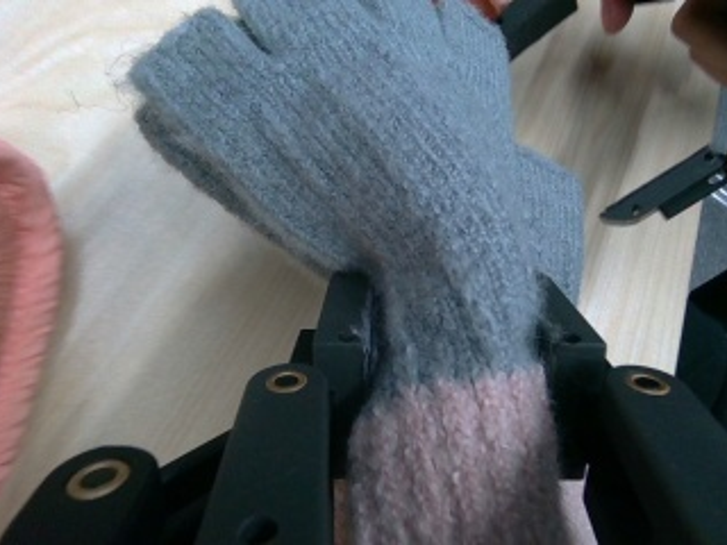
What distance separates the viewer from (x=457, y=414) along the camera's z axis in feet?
0.247

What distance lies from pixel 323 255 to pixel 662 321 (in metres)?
0.173

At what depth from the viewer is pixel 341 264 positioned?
0.314 feet

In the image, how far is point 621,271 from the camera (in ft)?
0.669

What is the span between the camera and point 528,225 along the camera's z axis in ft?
0.321

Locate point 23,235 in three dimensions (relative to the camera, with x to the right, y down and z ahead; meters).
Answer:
(-0.087, -0.010, 0.131)

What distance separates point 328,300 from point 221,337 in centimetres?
7.4

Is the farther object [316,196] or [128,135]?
[128,135]

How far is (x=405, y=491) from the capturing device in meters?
0.072

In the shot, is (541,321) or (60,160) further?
(60,160)

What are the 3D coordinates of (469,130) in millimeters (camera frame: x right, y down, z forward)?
(20, -27, 94)

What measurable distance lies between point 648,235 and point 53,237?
227mm

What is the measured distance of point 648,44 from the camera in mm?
263

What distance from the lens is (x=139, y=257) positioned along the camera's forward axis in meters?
0.152

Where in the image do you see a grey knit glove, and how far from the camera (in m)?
(389,146), 0.087 m

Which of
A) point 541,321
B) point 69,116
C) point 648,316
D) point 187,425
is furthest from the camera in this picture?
point 648,316

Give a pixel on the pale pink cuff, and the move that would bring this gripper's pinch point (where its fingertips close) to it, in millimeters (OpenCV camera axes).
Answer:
[457, 466], offset (-3, 21, -40)

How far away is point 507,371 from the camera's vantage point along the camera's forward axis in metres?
0.078

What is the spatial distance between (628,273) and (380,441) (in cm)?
17.2
